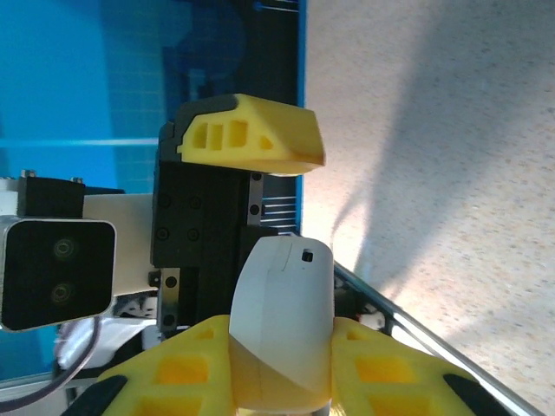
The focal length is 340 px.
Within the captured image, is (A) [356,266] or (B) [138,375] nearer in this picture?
(B) [138,375]

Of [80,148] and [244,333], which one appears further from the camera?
[80,148]

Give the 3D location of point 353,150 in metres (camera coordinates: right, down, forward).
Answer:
(0.124, -0.102, 0.564)

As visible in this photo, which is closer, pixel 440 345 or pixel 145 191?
pixel 440 345

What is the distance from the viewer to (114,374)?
2.50 inches

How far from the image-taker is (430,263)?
410mm

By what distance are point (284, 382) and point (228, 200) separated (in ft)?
0.377

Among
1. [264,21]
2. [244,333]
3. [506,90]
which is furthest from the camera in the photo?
[264,21]

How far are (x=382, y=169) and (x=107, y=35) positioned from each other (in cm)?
59.7

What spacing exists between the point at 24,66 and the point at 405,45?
0.678 m

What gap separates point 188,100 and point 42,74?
274mm

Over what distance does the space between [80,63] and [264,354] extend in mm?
774

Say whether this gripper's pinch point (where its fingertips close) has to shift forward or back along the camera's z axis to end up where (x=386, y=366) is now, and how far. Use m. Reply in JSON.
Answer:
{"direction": "back", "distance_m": 0.022}

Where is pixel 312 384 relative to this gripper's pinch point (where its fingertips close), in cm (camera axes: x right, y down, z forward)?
(0.6, 0.5, -1.6)

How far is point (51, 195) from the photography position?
138mm

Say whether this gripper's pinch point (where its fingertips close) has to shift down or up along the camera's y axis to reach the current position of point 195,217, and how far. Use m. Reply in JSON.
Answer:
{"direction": "up", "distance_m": 0.032}

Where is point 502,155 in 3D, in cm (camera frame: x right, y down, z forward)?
(20.8, -5.2, 31.3)

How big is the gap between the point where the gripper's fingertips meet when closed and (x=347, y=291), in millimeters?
506

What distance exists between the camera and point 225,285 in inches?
7.03

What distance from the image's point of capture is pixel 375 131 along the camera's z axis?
504 millimetres

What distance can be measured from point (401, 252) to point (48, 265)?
0.422 meters

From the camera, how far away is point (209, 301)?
176 millimetres

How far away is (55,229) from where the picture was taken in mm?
130

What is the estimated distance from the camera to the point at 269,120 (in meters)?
0.116

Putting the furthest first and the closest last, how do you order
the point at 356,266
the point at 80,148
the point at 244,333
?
the point at 80,148, the point at 356,266, the point at 244,333

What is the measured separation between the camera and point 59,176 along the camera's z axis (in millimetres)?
690

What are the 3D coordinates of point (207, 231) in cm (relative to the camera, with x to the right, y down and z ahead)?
(-3.6, 1.0, 17.4)
